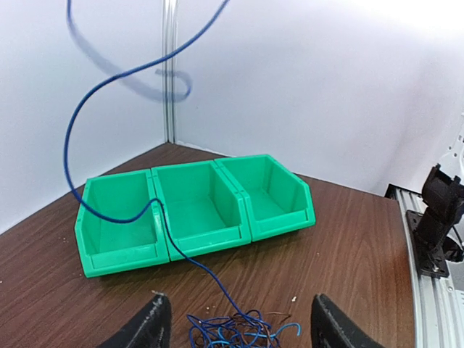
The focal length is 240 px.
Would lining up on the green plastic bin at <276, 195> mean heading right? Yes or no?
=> yes
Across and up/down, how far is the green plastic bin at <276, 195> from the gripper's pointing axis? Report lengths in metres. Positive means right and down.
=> [0.072, 0.136]
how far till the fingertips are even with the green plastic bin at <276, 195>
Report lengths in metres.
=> 0.363
